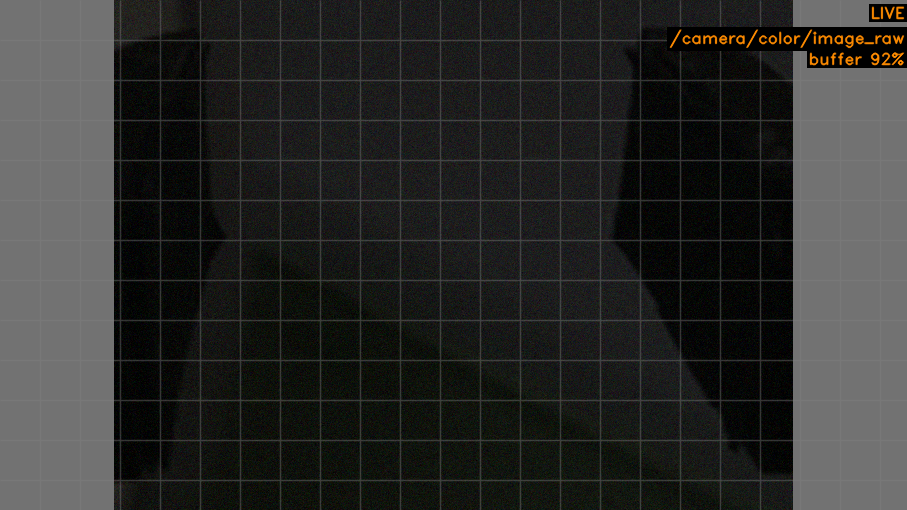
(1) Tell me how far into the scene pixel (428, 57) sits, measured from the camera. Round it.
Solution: 28cm
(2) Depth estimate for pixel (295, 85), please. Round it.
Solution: 31cm
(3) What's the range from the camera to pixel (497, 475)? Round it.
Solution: 21cm
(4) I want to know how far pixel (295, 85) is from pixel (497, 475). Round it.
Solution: 15cm
